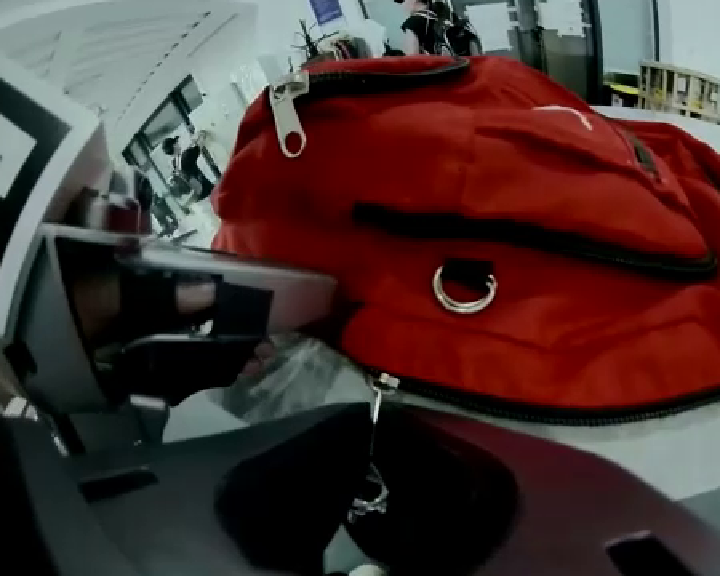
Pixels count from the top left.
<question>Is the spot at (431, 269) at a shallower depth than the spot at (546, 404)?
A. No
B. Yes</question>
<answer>A</answer>
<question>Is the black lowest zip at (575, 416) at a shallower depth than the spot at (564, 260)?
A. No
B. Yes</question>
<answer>B</answer>
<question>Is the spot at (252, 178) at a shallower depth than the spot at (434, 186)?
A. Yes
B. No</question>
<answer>B</answer>
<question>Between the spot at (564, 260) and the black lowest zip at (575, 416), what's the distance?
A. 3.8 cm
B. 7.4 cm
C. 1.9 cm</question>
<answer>B</answer>
